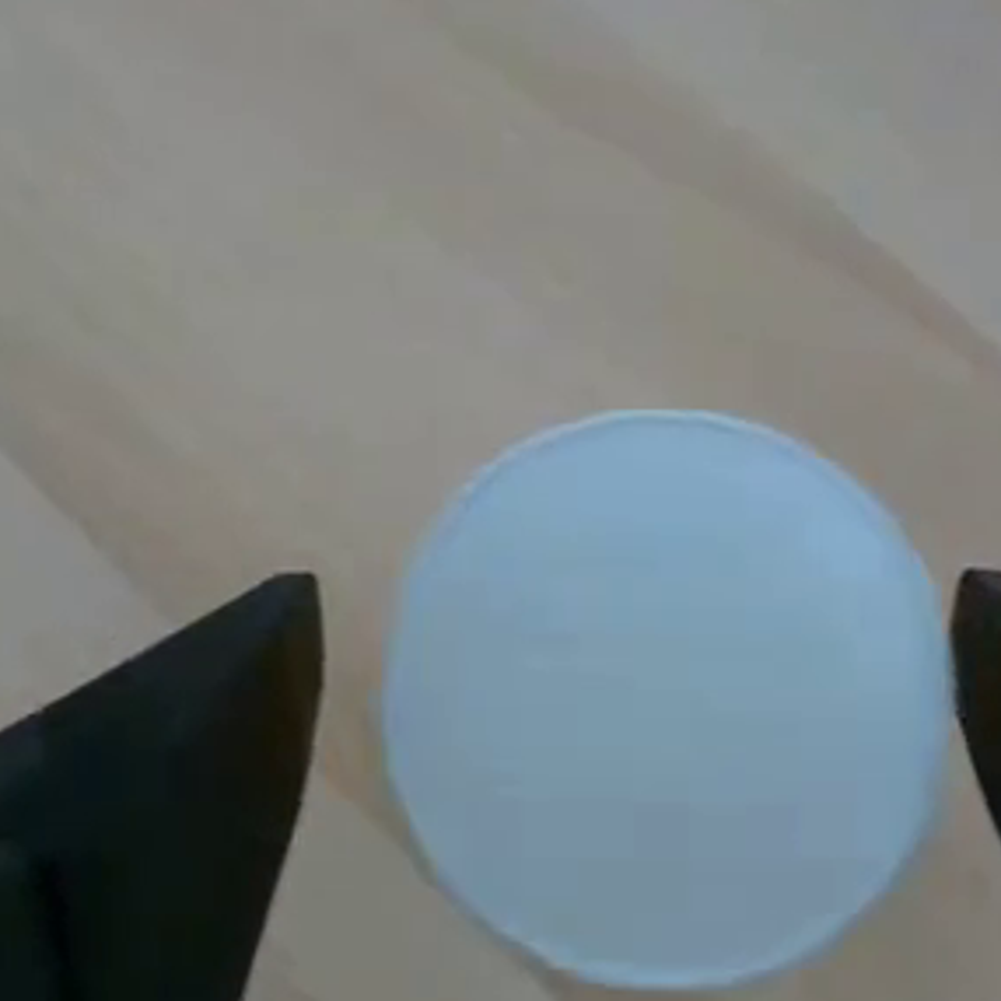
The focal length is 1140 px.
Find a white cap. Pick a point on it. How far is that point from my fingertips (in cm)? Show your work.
Where the fingertips would meet: at (642, 621), depth ≈ 10.9 cm
White cap: at (666, 698), depth ≈ 9.1 cm
Forward = object depth - fingertip depth = 9.1 - 10.9 = -1.8 cm
Right of the fingertips ≈ 0.0 cm
Down from the fingertips ≈ 0.3 cm
Straight-line distance = √(forward² + right² + down²) = √((-1.8)² + 0.0² + 0.3²) = 1.8 cm
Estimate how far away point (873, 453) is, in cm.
15.9
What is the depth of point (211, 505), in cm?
15.8
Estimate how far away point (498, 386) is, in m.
0.161
